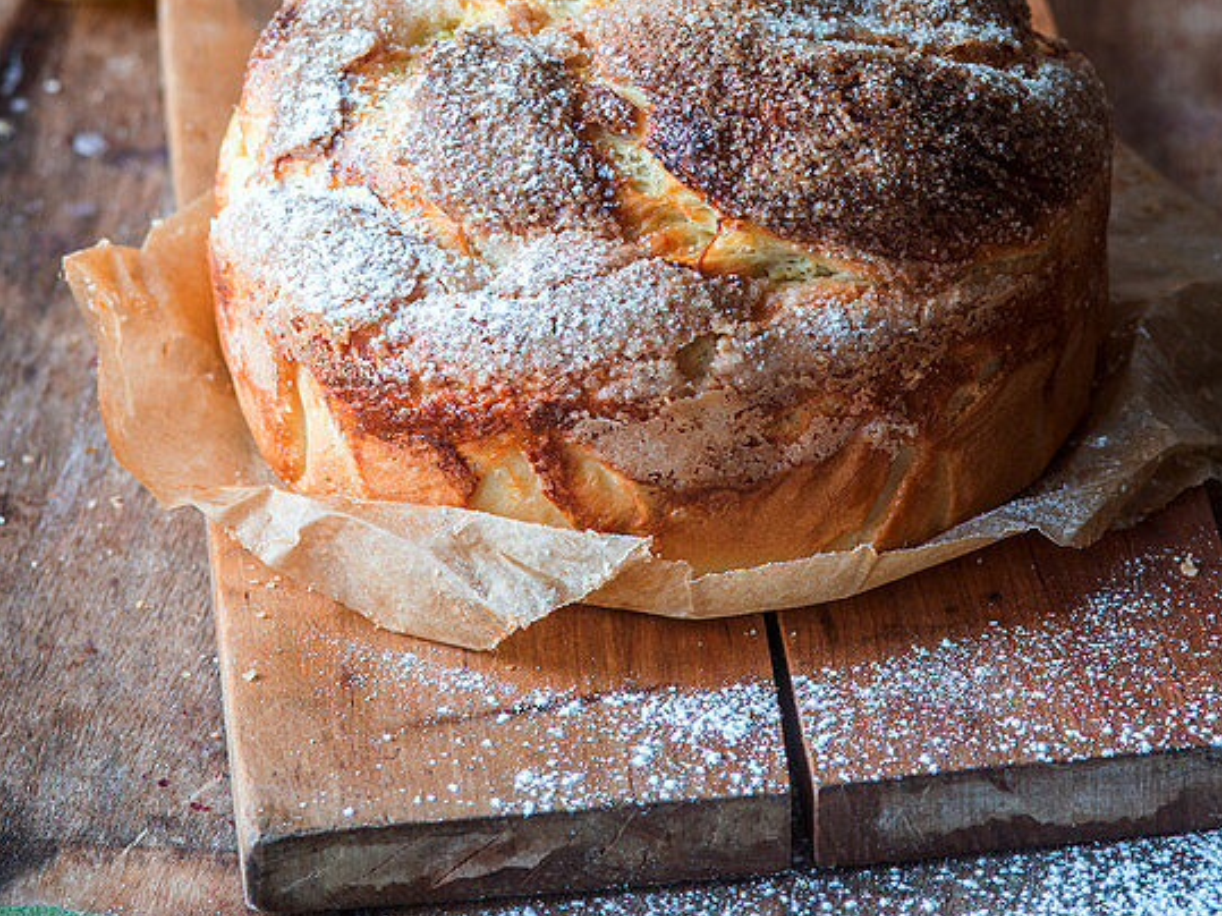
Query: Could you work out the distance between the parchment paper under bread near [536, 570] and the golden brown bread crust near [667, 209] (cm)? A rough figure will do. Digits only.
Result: 7
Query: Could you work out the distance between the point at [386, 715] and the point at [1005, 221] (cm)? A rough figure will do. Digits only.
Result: 15
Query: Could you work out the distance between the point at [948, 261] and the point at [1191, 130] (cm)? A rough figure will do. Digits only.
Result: 16
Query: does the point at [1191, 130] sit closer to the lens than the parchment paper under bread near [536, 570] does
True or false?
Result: False.
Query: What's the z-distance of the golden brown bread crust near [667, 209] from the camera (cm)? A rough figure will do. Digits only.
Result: 70
